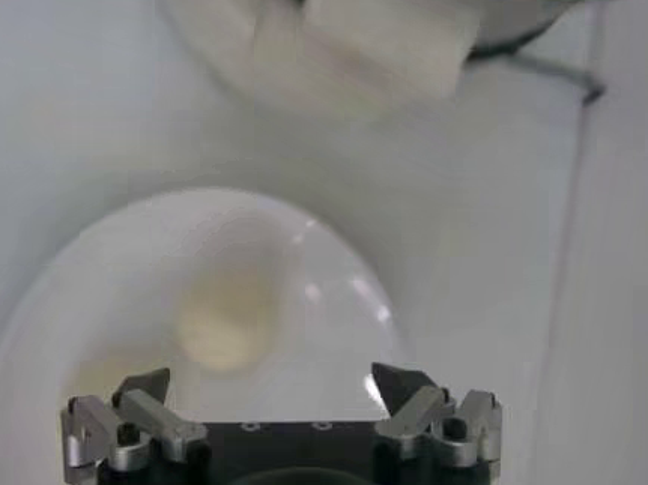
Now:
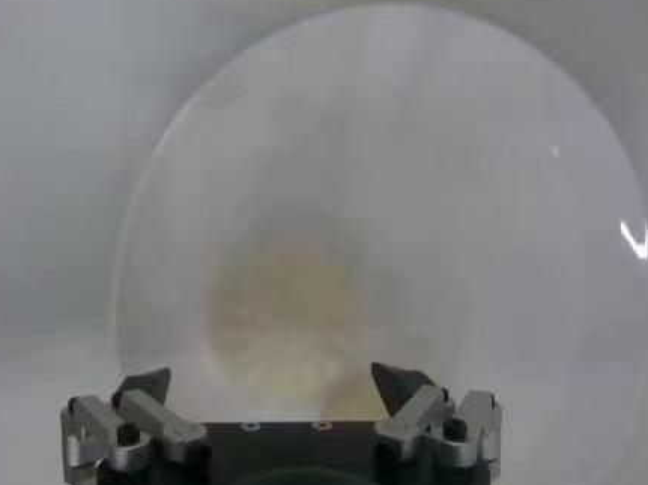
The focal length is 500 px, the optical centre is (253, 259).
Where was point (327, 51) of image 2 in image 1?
[175, 214]
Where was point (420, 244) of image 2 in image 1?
[238, 353]
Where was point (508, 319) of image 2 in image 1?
[302, 413]
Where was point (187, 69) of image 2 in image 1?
[72, 213]
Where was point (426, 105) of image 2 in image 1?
[249, 254]
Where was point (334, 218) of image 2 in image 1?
[173, 330]
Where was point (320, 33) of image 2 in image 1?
[170, 202]
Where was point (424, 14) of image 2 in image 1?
[248, 194]
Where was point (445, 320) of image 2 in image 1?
[253, 412]
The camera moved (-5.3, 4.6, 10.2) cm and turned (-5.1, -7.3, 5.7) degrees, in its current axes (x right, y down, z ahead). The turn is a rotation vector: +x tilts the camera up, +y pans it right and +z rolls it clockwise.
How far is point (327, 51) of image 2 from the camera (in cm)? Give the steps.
In image 1: (175, 214)
Lens distortion: small
Corrected for the turn = (175, 214) rotated by (5.1, 7.3, -5.7) degrees = (232, 174)
Parallax in y = 174 - 51 = 123 px
Pixels from centre = 174 - 259 = -85 px
Depth = (focal length · move down - pixels from centre · move ahead) / parallax = (500 · 4.6 - (-85) · 10.2) / 123 = (2300 - (-867)) / 123 = 3167 / 123 = 25.7 cm
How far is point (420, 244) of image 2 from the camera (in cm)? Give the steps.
In image 1: (238, 353)
Lens distortion: small
Corrected for the turn = (238, 353) rotated by (5.1, 7.3, -5.7) degrees = (309, 306)
Parallax in x = 309 - 420 = -111 px
Pixels from centre = 309 - 253 = 56 px
Depth = (focal length · move right - pixels from centre · move ahead) / parallax = (500 · (-5.3) - 56 · 10.2) / (-111) = (-2650 - 571.2) / (-111) = -3221.2 / (-111) = 29.0 cm
